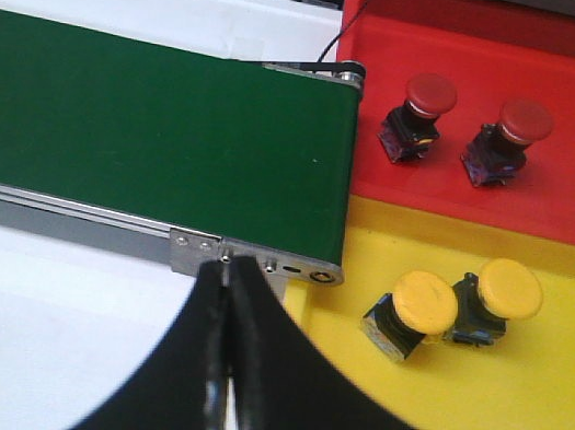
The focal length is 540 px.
Query: Is the strip of image to the left of the yellow button at x=425, y=301 wider than the strip to its right?
Result: yes
Query: If the gripper ignored the item closer to the image's top edge, which of the red button at x=432, y=93 or the yellow button at x=425, y=301 would it pick?
Result: the yellow button
Query: Would a line sliding down from the top of the photo reach the yellow button at x=425, y=301 before the red button at x=432, y=93?
Result: no
Query: Suppose another picture is butted against this photo's right edge. Is the red button at x=432, y=93 nearer that shared border than the opposite edge?
Result: yes
